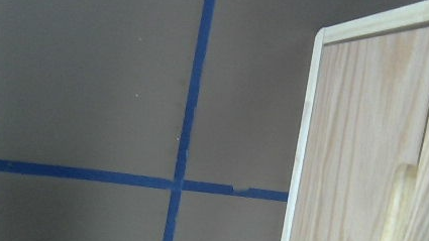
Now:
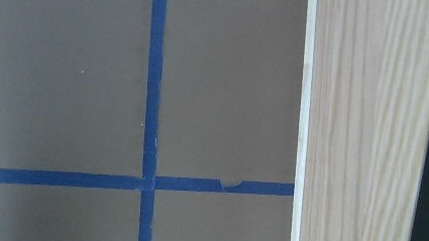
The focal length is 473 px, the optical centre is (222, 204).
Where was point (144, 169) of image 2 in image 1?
[176, 174]
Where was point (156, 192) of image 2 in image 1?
[183, 192]
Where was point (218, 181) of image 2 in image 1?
[231, 186]
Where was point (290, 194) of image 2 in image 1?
[285, 200]
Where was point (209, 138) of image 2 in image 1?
[228, 152]
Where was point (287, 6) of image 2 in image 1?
[296, 55]
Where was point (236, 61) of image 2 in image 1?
[254, 93]
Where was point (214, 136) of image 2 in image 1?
[231, 151]
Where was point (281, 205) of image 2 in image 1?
[277, 208]
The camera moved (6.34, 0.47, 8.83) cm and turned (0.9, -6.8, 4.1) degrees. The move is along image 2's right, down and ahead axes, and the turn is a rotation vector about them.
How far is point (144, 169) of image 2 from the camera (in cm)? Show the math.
In image 1: (176, 174)
Lens distortion: small
With the camera's turn undone = (176, 174) rotated by (-0.9, 6.8, -4.1) degrees = (231, 183)
Shift in x = 231 − 144 = 87 px
Pixels from centre = 231 − 222 = 9 px
Depth = (focal length × move right − pixels from centre × move ahead) ÷ shift = (473 × 6.34 − 9 × 8.83) ÷ 87 = (2998.82 − 79.47) ÷ 87 = 2919.35 ÷ 87 = 33.6 cm
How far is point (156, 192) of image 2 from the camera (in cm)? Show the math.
In image 1: (183, 192)
Lens distortion: small
With the camera's turn undone = (183, 192) rotated by (-0.9, 6.8, -4.1) degrees = (239, 200)
Shift in x = 239 − 156 = 83 px
Pixels from centre = 239 − 222 = 17 px
Depth = (focal length × move right − pixels from centre × move ahead) ÷ shift = (473 × 6.34 − 17 × 8.83) ÷ 83 = (2998.82 − 150.11) ÷ 83 = 2848.71 ÷ 83 = 34.3 cm
